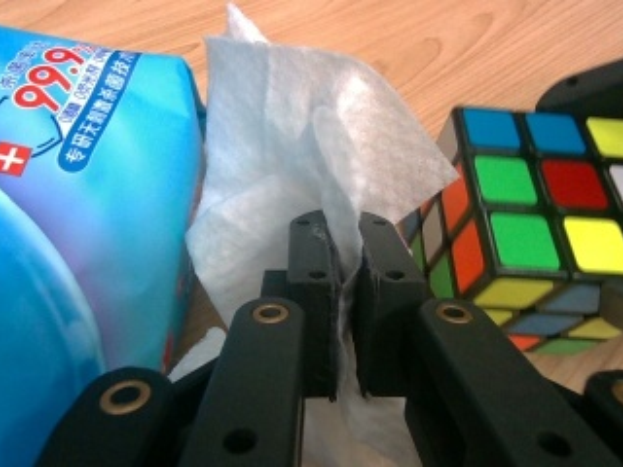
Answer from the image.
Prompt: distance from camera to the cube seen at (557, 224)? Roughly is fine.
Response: approximately 4 inches

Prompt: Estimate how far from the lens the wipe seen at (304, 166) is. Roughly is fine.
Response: approximately 3 inches

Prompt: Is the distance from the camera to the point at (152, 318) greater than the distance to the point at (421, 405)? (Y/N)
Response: Y

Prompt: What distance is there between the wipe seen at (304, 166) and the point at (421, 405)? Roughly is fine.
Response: approximately 2 inches

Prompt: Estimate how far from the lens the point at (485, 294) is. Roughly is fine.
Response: approximately 4 inches

